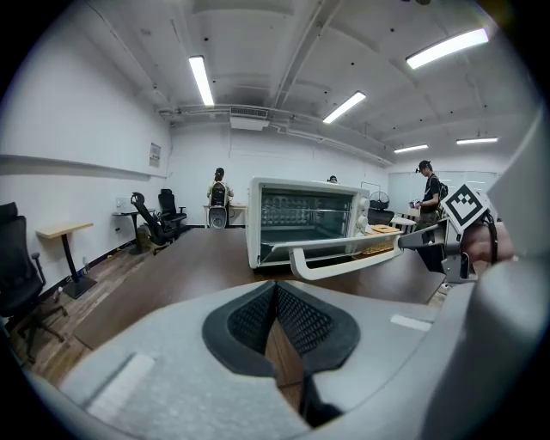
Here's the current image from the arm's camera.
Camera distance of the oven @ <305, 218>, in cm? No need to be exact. 64
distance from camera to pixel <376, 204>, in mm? 1719
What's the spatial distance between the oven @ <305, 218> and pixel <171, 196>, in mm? 3905
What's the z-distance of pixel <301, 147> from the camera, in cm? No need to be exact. 369
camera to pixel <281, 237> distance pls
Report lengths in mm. 436
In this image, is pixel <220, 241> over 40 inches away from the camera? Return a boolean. false
